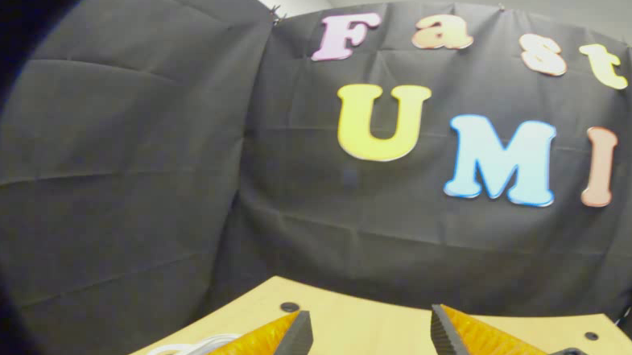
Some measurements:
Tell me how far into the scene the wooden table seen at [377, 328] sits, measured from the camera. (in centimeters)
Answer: Approximately 53.4 cm.
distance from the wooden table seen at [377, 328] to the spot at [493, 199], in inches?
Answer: They're about 23.4 in apart.
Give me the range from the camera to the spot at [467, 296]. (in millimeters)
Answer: Approximately 719 mm.
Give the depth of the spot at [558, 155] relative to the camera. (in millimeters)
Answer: It's roughly 588 mm from the lens.
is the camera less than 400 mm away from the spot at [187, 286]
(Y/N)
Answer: N
